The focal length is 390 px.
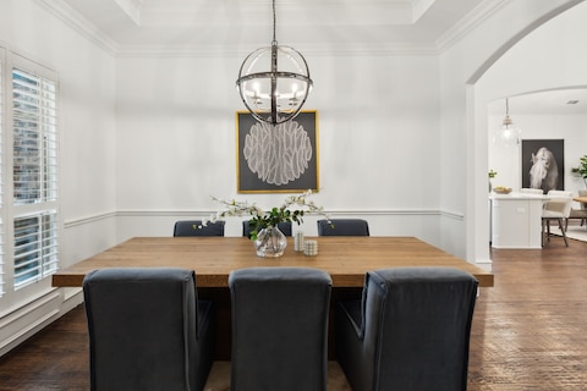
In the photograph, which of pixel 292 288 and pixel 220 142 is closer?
pixel 292 288

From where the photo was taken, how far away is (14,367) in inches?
103

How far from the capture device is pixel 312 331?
6.21 feet

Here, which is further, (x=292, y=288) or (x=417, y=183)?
(x=417, y=183)

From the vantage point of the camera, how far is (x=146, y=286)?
5.83 feet

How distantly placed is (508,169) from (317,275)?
998cm

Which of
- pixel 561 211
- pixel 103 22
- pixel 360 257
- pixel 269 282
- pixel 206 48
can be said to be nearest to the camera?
pixel 269 282

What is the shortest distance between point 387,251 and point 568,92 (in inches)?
335

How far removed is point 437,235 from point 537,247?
2960 millimetres

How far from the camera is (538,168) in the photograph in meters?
10.2

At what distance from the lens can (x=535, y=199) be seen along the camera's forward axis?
21.9 ft

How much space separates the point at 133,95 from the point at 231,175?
1.52 meters

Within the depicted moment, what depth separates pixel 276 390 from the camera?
76.8 inches

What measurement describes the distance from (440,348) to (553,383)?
119 centimetres

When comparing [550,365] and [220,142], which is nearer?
[550,365]

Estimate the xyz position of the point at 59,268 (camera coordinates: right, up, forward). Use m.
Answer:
(-2.08, -0.64, 3.43)

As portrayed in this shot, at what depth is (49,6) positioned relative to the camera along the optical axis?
315 centimetres

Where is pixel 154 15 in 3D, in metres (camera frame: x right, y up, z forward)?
(-1.44, 1.88, 3.91)

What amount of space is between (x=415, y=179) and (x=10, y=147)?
13.3 feet

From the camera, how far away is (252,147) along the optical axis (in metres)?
4.64

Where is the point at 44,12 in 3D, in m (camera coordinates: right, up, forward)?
(-2.10, 1.54, 3.13)

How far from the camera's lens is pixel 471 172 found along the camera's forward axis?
4.16 metres

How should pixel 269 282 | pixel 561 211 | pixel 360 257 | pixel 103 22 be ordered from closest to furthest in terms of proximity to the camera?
pixel 269 282 < pixel 360 257 < pixel 103 22 < pixel 561 211
